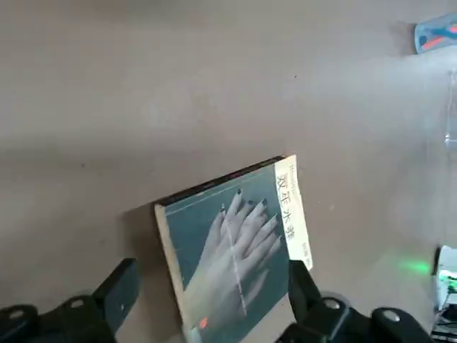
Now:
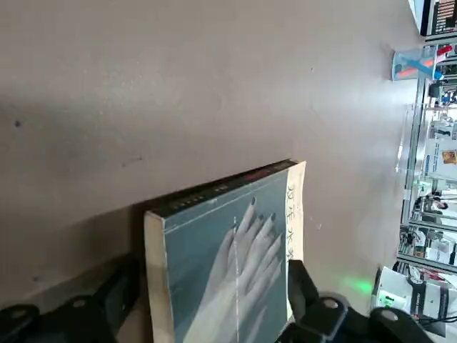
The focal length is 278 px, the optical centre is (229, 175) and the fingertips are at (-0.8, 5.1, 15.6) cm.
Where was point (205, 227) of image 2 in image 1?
[197, 211]
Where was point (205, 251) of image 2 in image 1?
[199, 226]
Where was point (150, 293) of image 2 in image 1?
[166, 256]
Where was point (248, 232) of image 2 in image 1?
[238, 214]
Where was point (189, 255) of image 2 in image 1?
[187, 229]
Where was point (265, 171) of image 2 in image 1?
[252, 168]
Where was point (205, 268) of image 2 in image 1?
[201, 237]
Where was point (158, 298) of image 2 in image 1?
[170, 258]
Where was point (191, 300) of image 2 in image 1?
[192, 257]
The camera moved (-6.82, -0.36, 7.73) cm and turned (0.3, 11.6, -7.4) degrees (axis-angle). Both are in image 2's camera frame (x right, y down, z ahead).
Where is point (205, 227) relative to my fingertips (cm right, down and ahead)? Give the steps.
Same point in image 1: (197, 211)
Lens distortion: small
With the camera's turn undone = (197, 211) rotated by (-0.3, -11.6, 7.4) degrees = (133, 206)
Parallax in x = 133 - 205 = -72 px
Pixels from centre = 133 - 229 = -96 px
Depth = (focal length · move right - pixels from centre · move ahead) / parallax = (278 · (-6.82) - (-96) · 7.73) / (-72) = (-1895.96 - (-742.08)) / (-72) = -1153.88 / (-72) = 16.0 cm
Right of the camera = (x - centre x) · depth / focal length = (205 - 229) · 16.0 / 278 = -1.4 cm
Down from the camera = (y - centre y) · depth / focal length = (227 - 175) · 16.0 / 278 = 3.0 cm
Offset = (right, down, depth) - fingertips = (-1.4, 3.0, 16.0) - (-0.8, 5.1, 15.6) = (-0.6, -2.1, 0.4) cm
Between the fingers? no
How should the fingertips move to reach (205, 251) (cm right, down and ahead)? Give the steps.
Same point in image 1: (199, 226)
Lens distortion: small
With the camera's turn undone = (199, 226) rotated by (-0.3, -11.6, 7.4) degrees = (133, 222)
Parallax in x = 133 - 205 = -72 px
Pixels from centre = 133 - 229 = -96 px
Depth = (focal length · move right - pixels from centre · move ahead) / parallax = (278 · (-6.82) - (-96) · 7.73) / (-72) = (-1895.96 - (-742.08)) / (-72) = -1153.88 / (-72) = 16.0 cm
Right of the camera = (x - centre x) · depth / focal length = (205 - 229) · 16.0 / 278 = -1.4 cm
Down from the camera = (y - centre y) · depth / focal length = (251 - 175) · 16.0 / 278 = 4.4 cm
Offset = (right, down, depth) - fingertips = (-1.4, 4.4, 16.0) - (-0.8, 5.1, 15.6) = (-0.6, -0.7, 0.4) cm
Between the fingers? maybe
